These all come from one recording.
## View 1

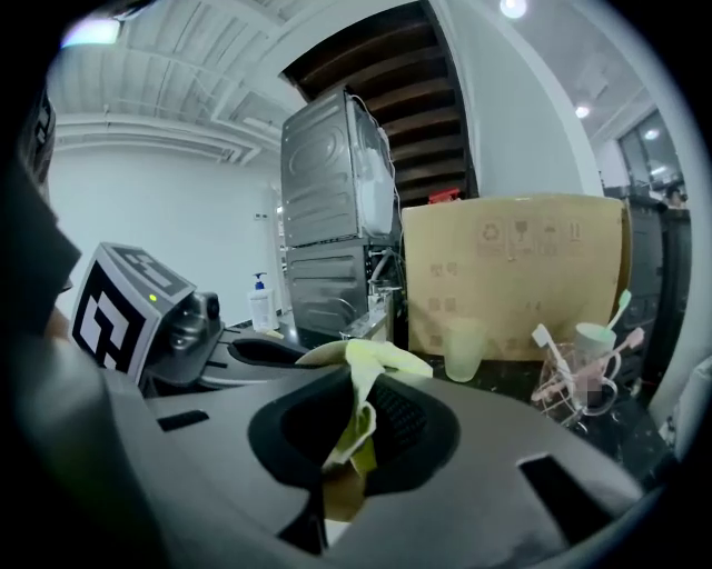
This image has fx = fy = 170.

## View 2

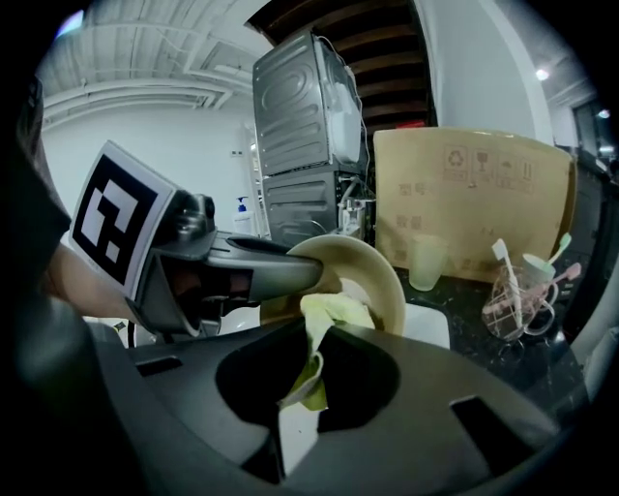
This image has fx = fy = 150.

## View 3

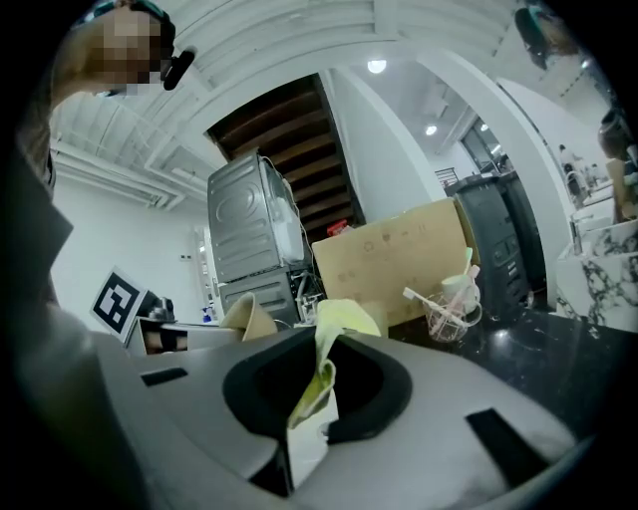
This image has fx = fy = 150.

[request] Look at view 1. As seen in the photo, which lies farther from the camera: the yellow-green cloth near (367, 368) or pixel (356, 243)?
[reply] pixel (356, 243)
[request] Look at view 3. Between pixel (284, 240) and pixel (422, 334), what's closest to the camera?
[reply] pixel (422, 334)
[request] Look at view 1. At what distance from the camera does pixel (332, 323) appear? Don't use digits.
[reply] eighty-one centimetres
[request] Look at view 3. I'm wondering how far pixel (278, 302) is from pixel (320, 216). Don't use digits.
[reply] one hundred seventy centimetres
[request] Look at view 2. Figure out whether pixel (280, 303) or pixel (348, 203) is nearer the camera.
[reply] pixel (280, 303)
